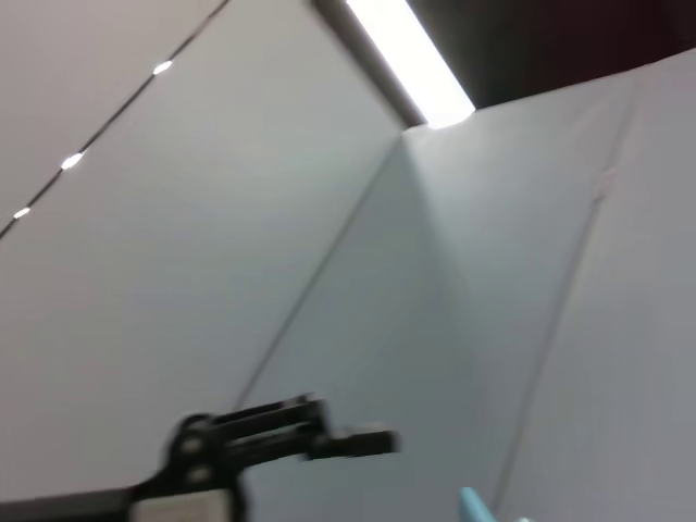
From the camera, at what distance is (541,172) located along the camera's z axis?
32.48 inches

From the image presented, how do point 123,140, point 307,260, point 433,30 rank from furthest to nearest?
point 433,30, point 307,260, point 123,140

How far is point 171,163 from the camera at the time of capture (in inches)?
33.32

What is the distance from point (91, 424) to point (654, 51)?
8.135ft

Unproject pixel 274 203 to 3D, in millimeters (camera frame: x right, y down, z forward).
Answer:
(-117, -85, 948)

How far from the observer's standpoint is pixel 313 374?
2.754ft

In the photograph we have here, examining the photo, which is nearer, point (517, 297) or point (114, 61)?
point (517, 297)

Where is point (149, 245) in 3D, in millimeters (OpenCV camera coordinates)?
(-253, -21, 812)

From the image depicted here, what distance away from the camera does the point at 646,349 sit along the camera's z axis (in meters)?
0.554

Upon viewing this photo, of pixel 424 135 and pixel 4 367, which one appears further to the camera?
pixel 424 135

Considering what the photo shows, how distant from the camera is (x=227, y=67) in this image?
0.921 metres

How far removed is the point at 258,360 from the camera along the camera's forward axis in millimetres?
898

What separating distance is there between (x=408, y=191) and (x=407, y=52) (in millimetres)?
2223

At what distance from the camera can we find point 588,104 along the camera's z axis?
85.8 centimetres

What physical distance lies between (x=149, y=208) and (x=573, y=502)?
1.903 feet

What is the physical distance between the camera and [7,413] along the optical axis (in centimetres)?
67.8

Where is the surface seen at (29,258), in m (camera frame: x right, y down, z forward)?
(-0.350, -0.005, 0.715)

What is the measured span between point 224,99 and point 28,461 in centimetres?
51.1

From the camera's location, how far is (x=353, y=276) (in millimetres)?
939

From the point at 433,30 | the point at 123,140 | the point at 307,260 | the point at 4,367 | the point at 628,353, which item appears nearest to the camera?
the point at 628,353

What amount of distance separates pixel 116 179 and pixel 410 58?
2481 millimetres

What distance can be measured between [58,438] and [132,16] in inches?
20.28
